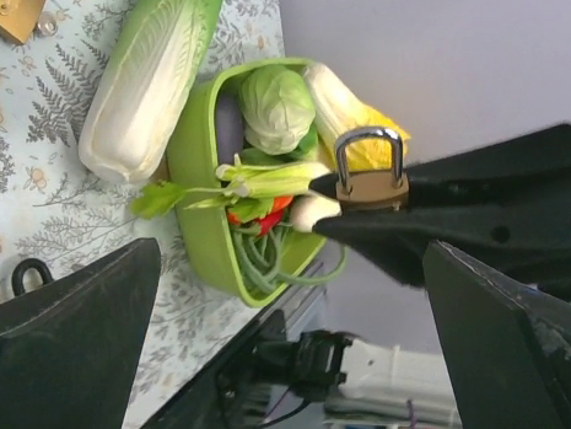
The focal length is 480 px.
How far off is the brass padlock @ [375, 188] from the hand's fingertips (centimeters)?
7.4 cm from the fingertips.
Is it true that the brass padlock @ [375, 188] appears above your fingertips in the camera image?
Yes.
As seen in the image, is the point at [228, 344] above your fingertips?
No.
